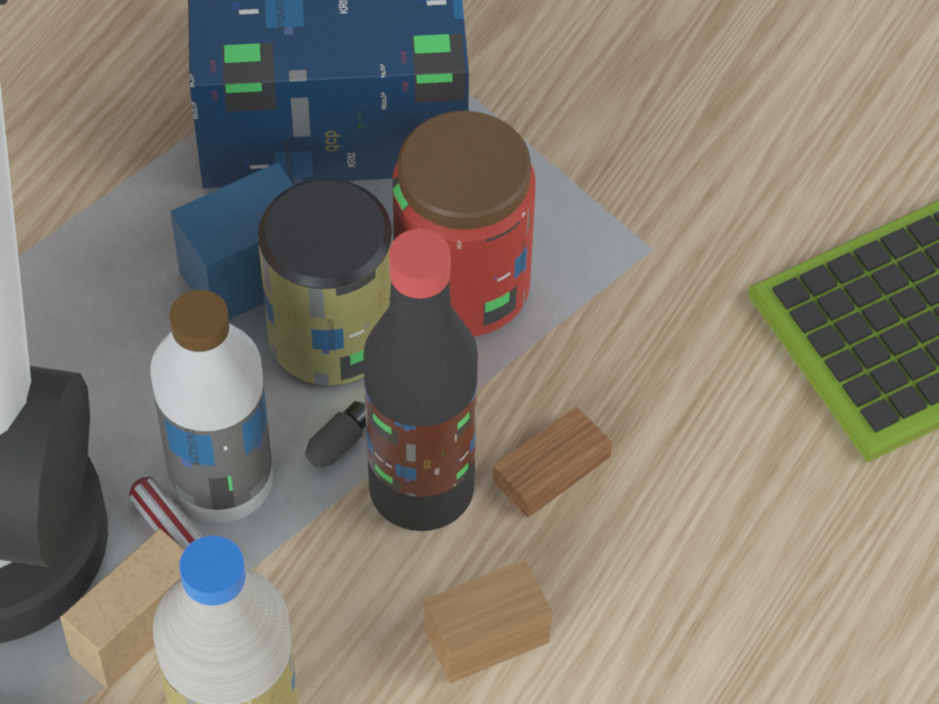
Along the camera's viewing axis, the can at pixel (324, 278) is 1.41 metres out.
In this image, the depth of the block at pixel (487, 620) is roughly 1.38 metres.
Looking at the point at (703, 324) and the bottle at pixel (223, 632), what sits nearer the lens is the bottle at pixel (223, 632).
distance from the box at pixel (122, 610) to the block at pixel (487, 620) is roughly 0.19 metres
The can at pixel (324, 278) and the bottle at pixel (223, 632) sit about 0.26 metres from each other.
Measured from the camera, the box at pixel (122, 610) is 1.37 metres away.
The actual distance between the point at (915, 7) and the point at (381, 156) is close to 0.37 metres.
